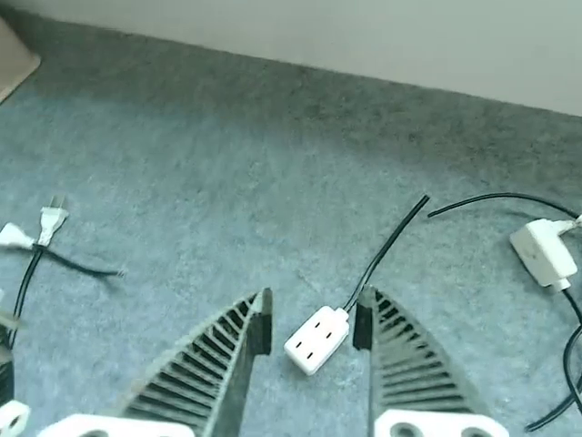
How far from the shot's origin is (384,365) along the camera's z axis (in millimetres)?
93

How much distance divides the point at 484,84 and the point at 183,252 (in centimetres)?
34.4

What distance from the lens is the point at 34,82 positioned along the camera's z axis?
20.13 inches

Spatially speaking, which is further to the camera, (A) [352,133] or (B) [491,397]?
(A) [352,133]

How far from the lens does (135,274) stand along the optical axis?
0.376 m

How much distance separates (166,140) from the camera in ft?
1.470

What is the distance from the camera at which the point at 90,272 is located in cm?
38.0

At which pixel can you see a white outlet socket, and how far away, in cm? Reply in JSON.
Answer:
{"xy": [316, 340], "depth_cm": 32.7}

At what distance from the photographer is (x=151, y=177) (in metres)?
0.427

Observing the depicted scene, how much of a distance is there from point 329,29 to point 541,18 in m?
0.195

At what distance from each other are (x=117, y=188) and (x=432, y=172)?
0.318 m

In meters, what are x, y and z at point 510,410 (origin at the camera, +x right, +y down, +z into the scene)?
(0.154, 0.141, 0.303)

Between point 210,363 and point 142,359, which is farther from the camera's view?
point 142,359

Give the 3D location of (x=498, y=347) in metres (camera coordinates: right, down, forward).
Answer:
(0.154, 0.100, 0.324)

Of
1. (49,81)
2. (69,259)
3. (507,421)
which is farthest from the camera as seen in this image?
(49,81)

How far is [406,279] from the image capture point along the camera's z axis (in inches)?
13.95

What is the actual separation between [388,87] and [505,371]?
30.5cm

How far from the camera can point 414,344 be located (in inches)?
3.91
